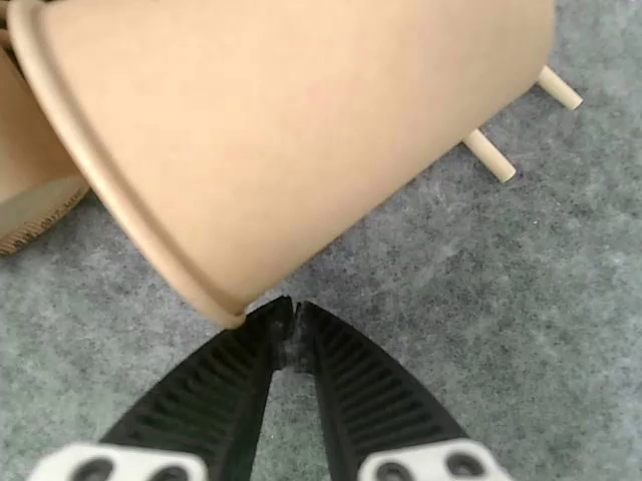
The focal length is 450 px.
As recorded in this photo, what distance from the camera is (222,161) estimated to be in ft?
0.259

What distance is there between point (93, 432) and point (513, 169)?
14.1 centimetres

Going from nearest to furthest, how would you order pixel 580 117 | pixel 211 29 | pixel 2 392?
1. pixel 211 29
2. pixel 2 392
3. pixel 580 117

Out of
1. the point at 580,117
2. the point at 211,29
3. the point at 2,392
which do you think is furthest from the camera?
the point at 580,117

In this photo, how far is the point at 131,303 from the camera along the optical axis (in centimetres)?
12.9

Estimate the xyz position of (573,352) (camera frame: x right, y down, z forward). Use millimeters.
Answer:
(72, 33, 136)

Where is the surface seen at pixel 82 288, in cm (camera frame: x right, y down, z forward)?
(-7.0, 1.3, 12.8)

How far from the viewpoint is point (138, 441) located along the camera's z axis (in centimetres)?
8.0

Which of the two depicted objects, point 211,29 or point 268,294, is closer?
point 211,29

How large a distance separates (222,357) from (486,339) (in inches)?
3.05

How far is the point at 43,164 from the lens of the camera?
96mm

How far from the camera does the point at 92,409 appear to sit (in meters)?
0.125

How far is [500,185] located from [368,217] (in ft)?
0.139

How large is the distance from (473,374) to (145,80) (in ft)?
0.372

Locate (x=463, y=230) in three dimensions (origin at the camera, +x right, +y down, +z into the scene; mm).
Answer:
(41, -3, 139)

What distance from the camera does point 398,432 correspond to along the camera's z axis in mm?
84

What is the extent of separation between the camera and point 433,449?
7.6 centimetres

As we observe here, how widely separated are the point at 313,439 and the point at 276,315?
0.039m

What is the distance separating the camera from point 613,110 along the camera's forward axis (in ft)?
0.480

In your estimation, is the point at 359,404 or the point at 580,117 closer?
the point at 359,404

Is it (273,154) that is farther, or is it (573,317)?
(573,317)

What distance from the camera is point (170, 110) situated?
7.6 cm

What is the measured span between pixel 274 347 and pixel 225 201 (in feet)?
0.155
